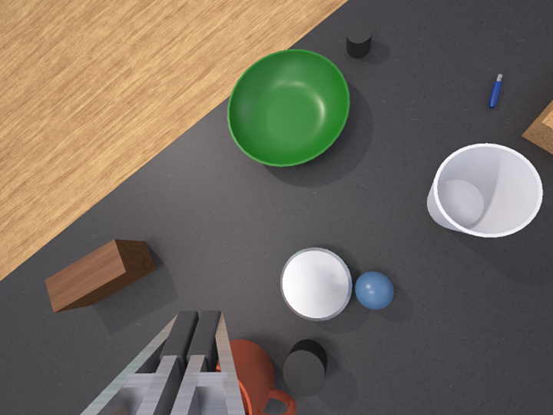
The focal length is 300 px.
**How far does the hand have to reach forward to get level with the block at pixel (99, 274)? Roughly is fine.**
Approx. 0.25 m

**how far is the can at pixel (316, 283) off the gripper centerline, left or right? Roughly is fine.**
0.07 m right

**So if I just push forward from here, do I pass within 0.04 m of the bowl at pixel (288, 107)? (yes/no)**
No

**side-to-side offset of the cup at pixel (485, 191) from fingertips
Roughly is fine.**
0.26 m right

